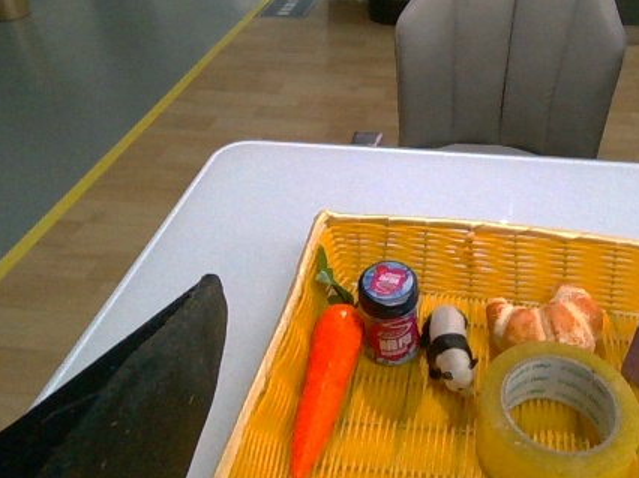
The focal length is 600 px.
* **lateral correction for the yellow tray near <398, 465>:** 0.5 in left
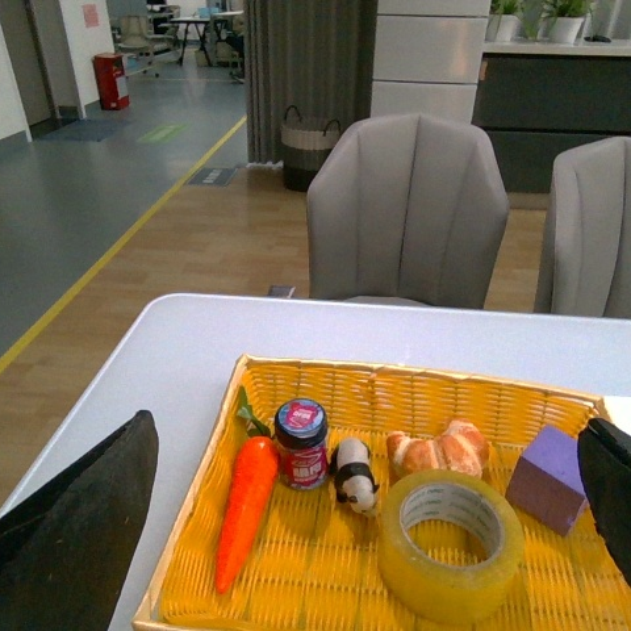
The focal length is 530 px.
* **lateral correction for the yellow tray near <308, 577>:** 0.5 in left
